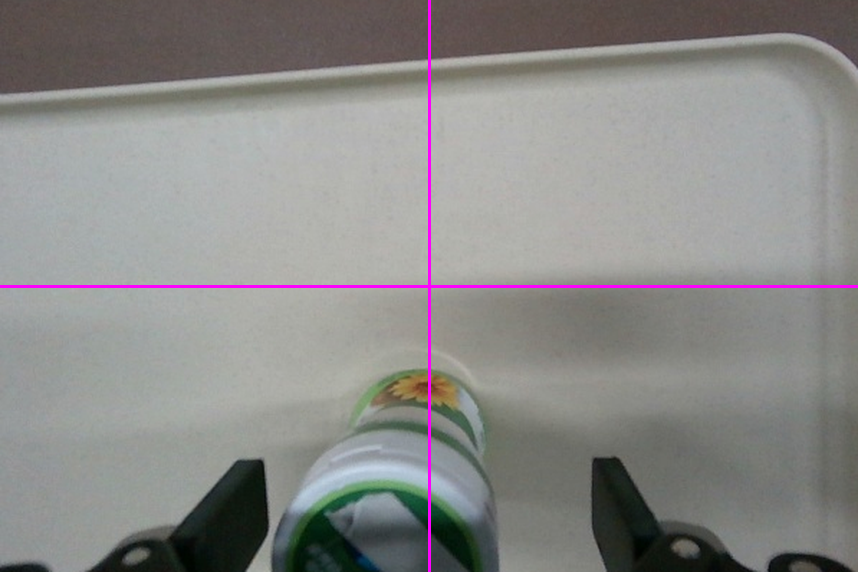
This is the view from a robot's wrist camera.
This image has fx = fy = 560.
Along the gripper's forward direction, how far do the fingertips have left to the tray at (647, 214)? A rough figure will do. about 2 inches
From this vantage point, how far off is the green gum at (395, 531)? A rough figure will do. about 5 inches
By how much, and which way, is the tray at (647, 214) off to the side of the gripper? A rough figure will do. 3 inches right
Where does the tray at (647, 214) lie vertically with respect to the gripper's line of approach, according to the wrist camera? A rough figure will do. 3 inches up
